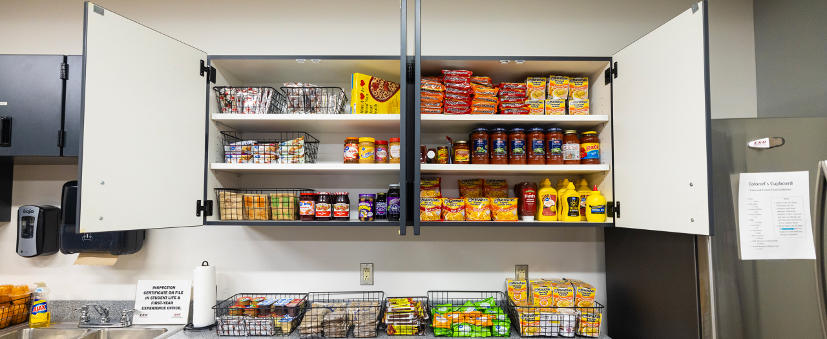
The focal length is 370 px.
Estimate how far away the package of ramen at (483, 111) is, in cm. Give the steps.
Edge pixels: (471, 110), (496, 111)
Actual span ≈ 13.3 cm
Apparent span = √((496 - 471)² + (111 - 110)²) = 25 px
Depth = focal length · actual span / apparent span = 370 · 13.3 / 25 = 196.8 cm
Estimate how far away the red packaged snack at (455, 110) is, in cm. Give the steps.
Edge pixels: (443, 109), (471, 110)
Actual span ≈ 14.2 cm
Apparent span = √((471 - 443)² + (110 - 109)²) = 28 px
Depth = focal length · actual span / apparent span = 370 · 14.2 / 28 = 187.6 cm
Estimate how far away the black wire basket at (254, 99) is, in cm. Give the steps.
Edge pixels: (217, 99), (286, 100)
Actual span ≈ 34.7 cm
Apparent span = √((286 - 217)² + (100 - 99)²) = 69 px
Depth = focal length · actual span / apparent span = 370 · 34.7 / 69 = 186.1 cm
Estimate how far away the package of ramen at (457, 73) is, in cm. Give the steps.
Edge pixels: (442, 72), (472, 73)
Actual span ≈ 15.5 cm
Apparent span = √((472 - 442)² + (73 - 72)²) = 30 px
Depth = focal length · actual span / apparent span = 370 · 15.5 / 30 = 191.2 cm
